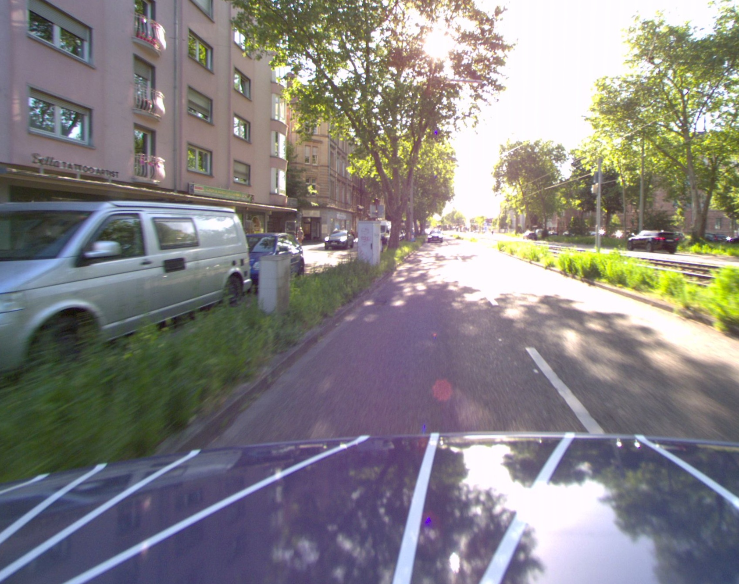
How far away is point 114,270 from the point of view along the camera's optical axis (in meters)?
5.31

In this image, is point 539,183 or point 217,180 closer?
point 217,180

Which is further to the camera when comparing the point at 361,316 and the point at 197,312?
the point at 361,316

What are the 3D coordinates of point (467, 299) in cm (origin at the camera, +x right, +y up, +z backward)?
(237, -18, -929)

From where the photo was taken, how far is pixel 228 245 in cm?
808

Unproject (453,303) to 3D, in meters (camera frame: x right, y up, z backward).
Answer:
(1.99, -0.26, -9.16)

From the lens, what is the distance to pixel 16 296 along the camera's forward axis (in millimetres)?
4384

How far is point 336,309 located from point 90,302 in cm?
374

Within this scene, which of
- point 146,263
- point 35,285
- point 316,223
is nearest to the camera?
point 35,285

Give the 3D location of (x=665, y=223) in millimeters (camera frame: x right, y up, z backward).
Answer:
(31478, 6949, -37260)

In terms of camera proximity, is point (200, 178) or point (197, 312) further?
point (200, 178)

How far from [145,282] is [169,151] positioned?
1606 centimetres

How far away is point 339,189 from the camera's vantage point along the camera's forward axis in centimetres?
5357

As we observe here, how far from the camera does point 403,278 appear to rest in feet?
46.8

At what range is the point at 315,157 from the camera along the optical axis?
165ft

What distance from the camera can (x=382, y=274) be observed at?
13.5 metres

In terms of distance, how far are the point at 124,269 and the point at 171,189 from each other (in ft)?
52.7

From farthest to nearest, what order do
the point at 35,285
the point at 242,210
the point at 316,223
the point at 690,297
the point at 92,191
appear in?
the point at 316,223 > the point at 242,210 > the point at 92,191 > the point at 690,297 > the point at 35,285

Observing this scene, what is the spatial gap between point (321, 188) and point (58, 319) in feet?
143

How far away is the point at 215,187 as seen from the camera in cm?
2306

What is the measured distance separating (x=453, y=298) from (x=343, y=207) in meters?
47.0

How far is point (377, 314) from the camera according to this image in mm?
8586

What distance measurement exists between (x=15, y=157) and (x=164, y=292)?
10429 millimetres
